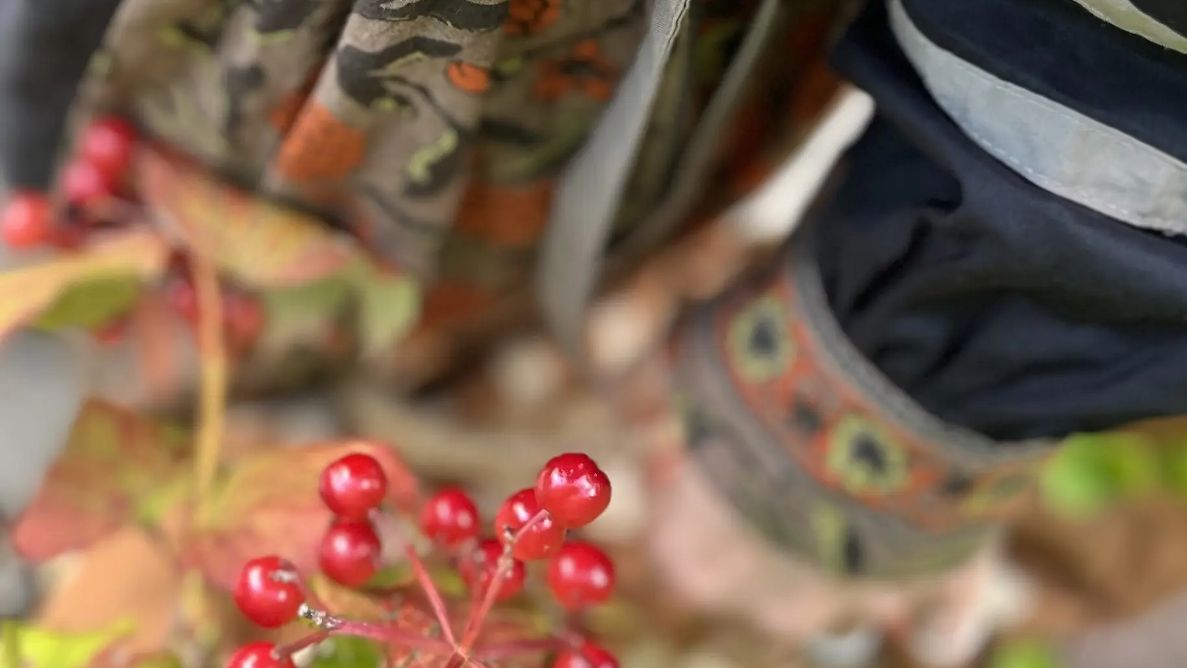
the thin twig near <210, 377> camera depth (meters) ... 0.367
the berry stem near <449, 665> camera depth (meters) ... 0.277
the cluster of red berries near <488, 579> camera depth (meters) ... 0.287
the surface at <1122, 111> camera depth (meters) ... 0.293
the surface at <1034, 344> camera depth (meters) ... 0.332
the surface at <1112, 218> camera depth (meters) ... 0.304
